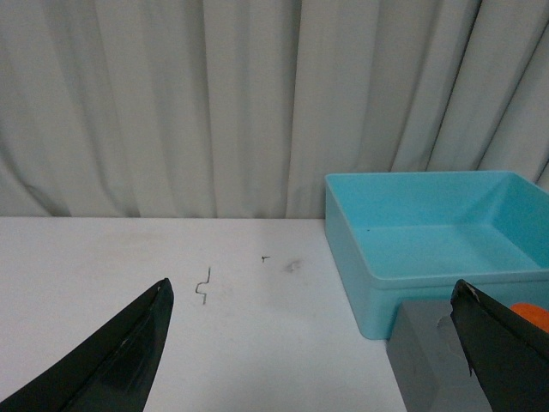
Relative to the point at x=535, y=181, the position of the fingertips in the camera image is lower.
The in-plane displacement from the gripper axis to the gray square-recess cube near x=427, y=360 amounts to 4.7 in right and 7.1 in down.
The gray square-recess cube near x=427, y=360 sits 9.4 in from the gripper's fingertips.
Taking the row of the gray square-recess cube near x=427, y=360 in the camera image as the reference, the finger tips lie above it.
